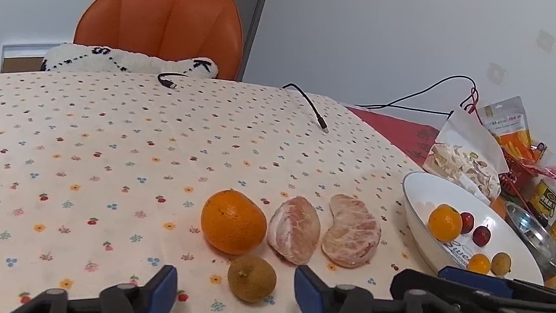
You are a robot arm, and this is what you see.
Question: Starting at the small orange fruit @ 444,219 in the picture, which direction, left or right, leads horizontally to the small brown-yellow fruit @ 252,276? Return JSON.
Answer: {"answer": "left"}

Question: Splitting the picture with one vertical line so the small orange fruit @ 444,219 and the small brown-yellow fruit @ 252,276 land on different sides, which side gets the small brown-yellow fruit @ 252,276: left or right? Return JSON.
Answer: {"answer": "left"}

Question: If the gripper always grabs whichever remaining object is closest to the camera, would it grab the small brown-yellow fruit @ 252,276 earlier than the small orange fruit @ 444,219? Return JSON.
Answer: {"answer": "yes"}

